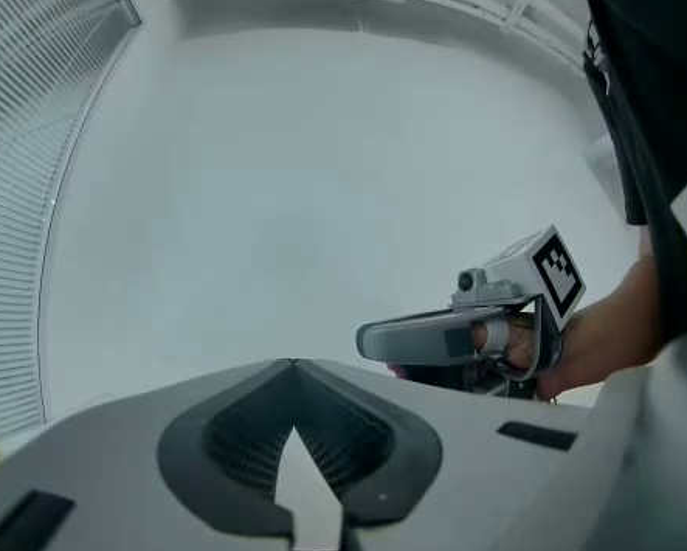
Do you think the surface at (284, 345) or the surface at (428, 230) is closer to the camera? Answer in JSON. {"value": "surface at (284, 345)"}
Work out whether the surface at (101, 283) or the surface at (376, 89) is the more distant one. Answer in JSON. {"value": "surface at (376, 89)"}
What is the distance between the camera and the surface at (431, 259)? [millimetres] Answer in JSON. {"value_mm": 914}
Could you estimate how far the surface at (385, 227) is from the camera? [millimetres] Answer in JSON. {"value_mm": 887}
How far off is the surface at (366, 295) from whoever took this picture? [millimetres] Answer in JSON. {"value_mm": 855}
Estimate the distance that separates the surface at (101, 283) and the surface at (385, 227). [millimetres] Answer in JSON. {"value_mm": 1113}
